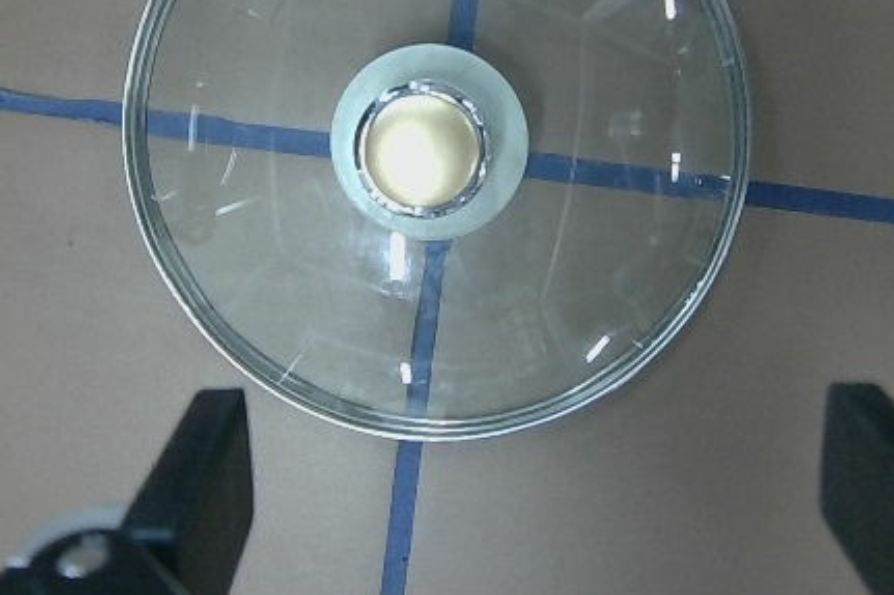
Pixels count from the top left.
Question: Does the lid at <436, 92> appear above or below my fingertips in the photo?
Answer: above

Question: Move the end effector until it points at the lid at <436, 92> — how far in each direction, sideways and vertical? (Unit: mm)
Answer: left 24 mm, up 35 mm

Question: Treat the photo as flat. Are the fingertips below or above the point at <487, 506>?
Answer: above

